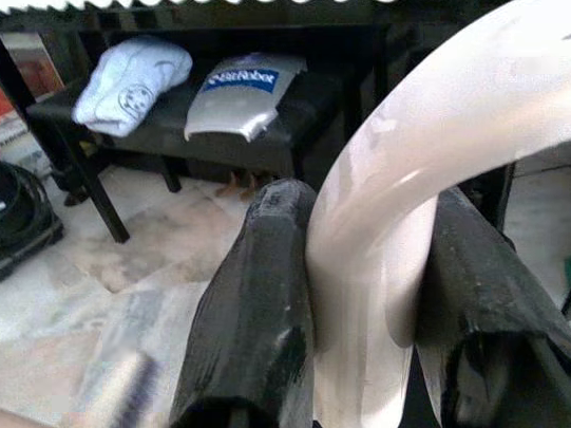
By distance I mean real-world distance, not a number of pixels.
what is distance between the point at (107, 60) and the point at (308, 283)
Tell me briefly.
Approximately 95.3 cm.
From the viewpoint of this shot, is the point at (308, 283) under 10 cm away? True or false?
true
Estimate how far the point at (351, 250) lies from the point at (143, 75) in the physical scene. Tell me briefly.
About 89.0 cm apart.
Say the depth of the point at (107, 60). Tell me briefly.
Approximately 88.6 cm.
